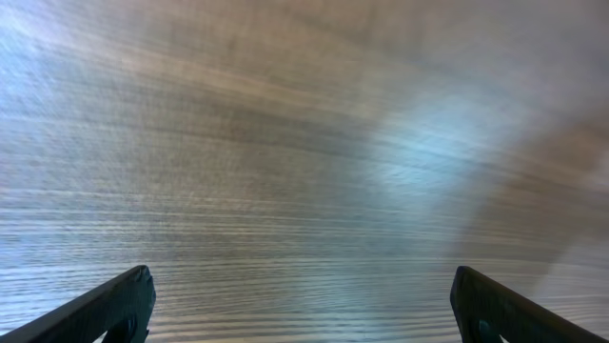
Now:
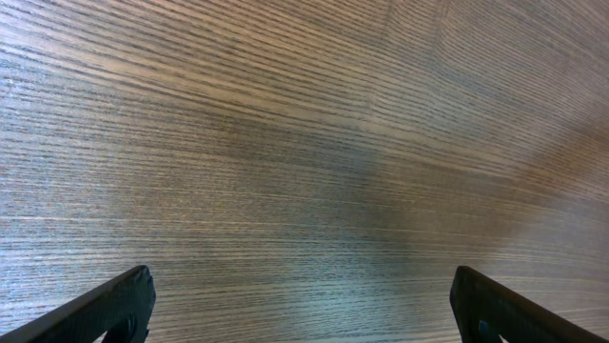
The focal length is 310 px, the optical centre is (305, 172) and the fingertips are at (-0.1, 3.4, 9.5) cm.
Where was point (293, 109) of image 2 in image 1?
[289, 98]
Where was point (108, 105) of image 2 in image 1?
[127, 93]
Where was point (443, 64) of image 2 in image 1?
[427, 57]
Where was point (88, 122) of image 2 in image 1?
[109, 108]
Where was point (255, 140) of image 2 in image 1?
[254, 126]
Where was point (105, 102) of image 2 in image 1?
[123, 91]
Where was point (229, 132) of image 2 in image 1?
[231, 119]
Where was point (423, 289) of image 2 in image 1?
[418, 269]
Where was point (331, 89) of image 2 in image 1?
[323, 79]
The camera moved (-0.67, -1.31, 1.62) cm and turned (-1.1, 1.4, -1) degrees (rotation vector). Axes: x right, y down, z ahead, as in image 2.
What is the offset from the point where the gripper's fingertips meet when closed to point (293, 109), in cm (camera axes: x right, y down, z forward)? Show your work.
In image 1: (289, 98)
Lens distortion: small
Without the rotation = (289, 98) rotated by (1.1, -1.4, 1) degrees = (283, 91)
Shift in y = 91 − 109 = -18 px
Pixels from centre = 91 − 172 = -81 px
Depth = (focal length × move down − pixels from centre × move ahead) / shift = (310 × (-1.31) − (-81) × 1.62) / (-18) = (-406.1 − (-131.22)) / (-18) = -274.88 / (-18) = 15.3 cm
Right of the camera = (x − centre x) × depth / focal length = (293 − 305) × 15.3 / 310 = -0.6 cm
Down from the camera = (y − centre y) × depth / focal length = (109 − 172) × 15.3 / 310 = -3.1 cm
Offset = (right, down, depth) − fingertips = (-0.6, -3.1, 15.3) − (-0.1, 3.4, 9.5) = (-0.5, -6.5, 5.8) cm
Is that point where the fingertips would close? no
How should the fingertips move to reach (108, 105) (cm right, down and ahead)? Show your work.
In image 1: (127, 93)
Lens distortion: small
Without the rotation = (127, 93) rotated by (1.1, -1.4, 1) degrees = (117, 82)
Shift in y = 82 − 105 = -23 px
Pixels from centre = 82 − 172 = -90 px
Depth = (focal length × move down − pixels from centre × move ahead) / shift = (310 × (-1.31) − (-90) × 1.62) / (-23) = (-406.1 − (-145.8)) / (-23) = -260.3 / (-23) = 11.3 cm
Right of the camera = (x − centre x) × depth / focal length = (108 − 305) × 11.3 / 310 = -7.2 cm
Down from the camera = (y − centre y) × depth / focal length = (105 − 172) × 11.3 / 310 = -2.4 cm
Offset = (right, down, depth) − fingertips = (-7.2, -2.4, 11.3) − (-0.1, 3.4, 9.5) = (-7.1, -5.8, 1.8) cm
Is that point where the fingertips would close? no
